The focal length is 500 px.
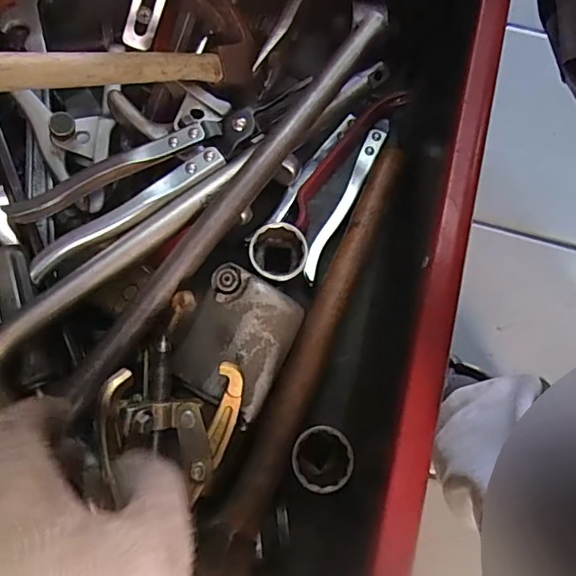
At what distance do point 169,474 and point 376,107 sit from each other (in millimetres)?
322

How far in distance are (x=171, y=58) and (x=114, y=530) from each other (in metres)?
0.286

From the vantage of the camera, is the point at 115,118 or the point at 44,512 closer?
the point at 44,512

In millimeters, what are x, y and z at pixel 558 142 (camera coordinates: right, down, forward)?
(323, -177, 605)

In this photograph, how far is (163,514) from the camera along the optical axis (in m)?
0.229

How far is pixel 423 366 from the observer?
0.282 meters

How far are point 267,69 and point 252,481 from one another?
323 millimetres

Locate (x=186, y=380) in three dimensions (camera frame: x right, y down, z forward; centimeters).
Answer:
(-6.9, 6.1, 34.4)

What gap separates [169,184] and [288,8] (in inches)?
7.76

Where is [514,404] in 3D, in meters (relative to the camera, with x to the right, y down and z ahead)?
(0.140, 0.070, 0.338)

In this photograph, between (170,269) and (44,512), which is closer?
(44,512)

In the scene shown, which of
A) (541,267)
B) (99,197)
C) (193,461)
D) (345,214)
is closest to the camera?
(193,461)

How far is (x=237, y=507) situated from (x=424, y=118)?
0.345 metres

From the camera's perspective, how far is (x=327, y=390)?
1.293 ft

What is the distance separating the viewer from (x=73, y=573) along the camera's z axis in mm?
199

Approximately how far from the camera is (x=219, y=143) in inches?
13.91

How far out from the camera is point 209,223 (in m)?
0.333

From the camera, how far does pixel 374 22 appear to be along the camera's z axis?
13.96 inches

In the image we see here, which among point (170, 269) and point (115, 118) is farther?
point (115, 118)

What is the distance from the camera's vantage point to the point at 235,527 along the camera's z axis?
0.328 m

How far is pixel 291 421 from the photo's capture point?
34.4 cm

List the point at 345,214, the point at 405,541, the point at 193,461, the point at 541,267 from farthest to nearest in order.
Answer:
1. the point at 541,267
2. the point at 345,214
3. the point at 193,461
4. the point at 405,541

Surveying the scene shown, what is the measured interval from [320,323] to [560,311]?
1.416 feet
